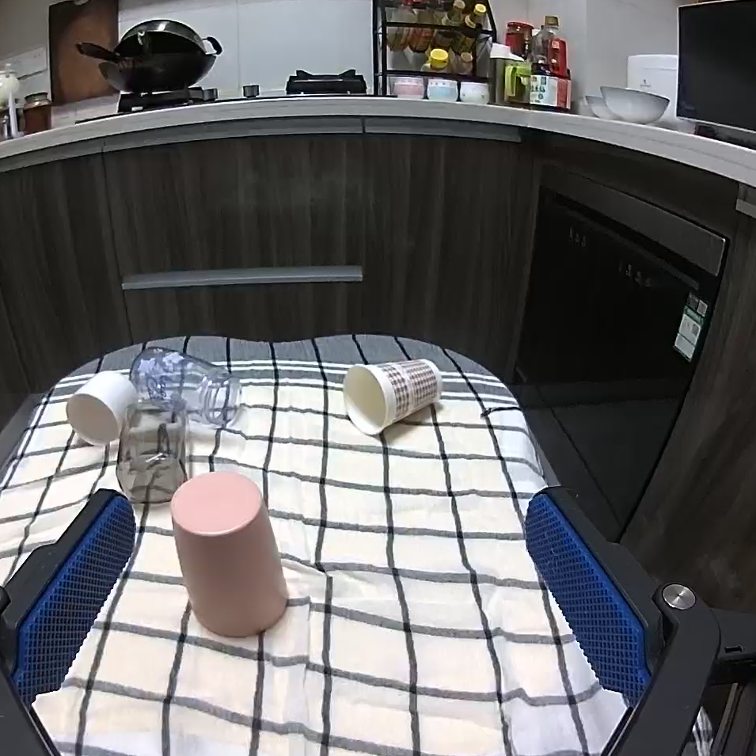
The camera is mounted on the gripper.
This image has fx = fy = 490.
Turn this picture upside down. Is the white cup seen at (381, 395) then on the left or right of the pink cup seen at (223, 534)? Left
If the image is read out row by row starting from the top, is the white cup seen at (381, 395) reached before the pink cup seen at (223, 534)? Yes
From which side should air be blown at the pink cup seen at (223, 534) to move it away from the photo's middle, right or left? Right
